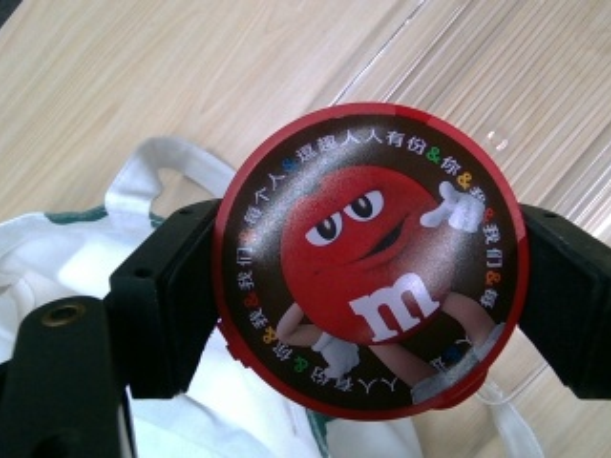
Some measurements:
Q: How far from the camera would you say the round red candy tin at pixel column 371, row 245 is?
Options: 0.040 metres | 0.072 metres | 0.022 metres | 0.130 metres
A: 0.072 metres
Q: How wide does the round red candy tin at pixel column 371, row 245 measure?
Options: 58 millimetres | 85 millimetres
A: 58 millimetres
